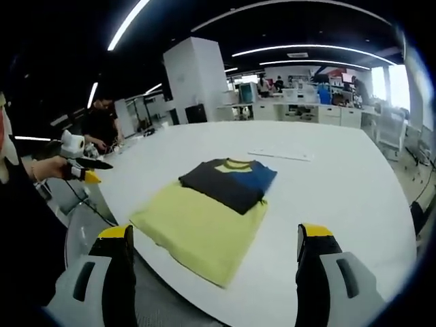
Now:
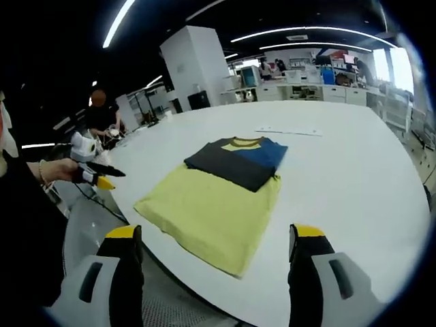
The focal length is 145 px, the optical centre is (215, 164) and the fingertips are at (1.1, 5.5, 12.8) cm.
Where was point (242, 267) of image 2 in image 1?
[228, 279]
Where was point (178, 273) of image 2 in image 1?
[168, 280]
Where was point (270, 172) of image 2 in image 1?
[258, 196]
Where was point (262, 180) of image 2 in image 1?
[250, 204]
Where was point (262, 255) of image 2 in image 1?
[247, 269]
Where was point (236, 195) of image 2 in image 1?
[224, 216]
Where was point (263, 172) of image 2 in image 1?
[252, 196]
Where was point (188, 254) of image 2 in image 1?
[180, 266]
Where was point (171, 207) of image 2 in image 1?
[165, 222]
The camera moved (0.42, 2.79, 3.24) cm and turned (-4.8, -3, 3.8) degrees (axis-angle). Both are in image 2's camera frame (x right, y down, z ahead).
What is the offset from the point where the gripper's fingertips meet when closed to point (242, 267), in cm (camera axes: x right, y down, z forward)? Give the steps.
Match in image 1: (228, 279)
Lens distortion: too large to triangulate
Depth: about 18.2 cm
Right of the camera: about 4.3 cm
Down from the camera: about 16.3 cm
Offset = (right, down, depth) - fingertips = (4.3, 16.3, 18.2) - (1.1, 5.5, 12.8) = (3.2, 10.8, 5.4) cm
Would closing now pinch that exact spot? no
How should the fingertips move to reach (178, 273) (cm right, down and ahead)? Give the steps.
Match in image 1: (168, 280)
Lens distortion: too large to triangulate
Depth: about 19.6 cm
Right of the camera: about -6.6 cm
Down from the camera: about 19.5 cm
Offset = (right, down, depth) - fingertips = (-6.6, 19.5, 19.6) - (1.1, 5.5, 12.8) = (-7.7, 14.0, 6.8) cm
Would closing now pinch that exact spot? no
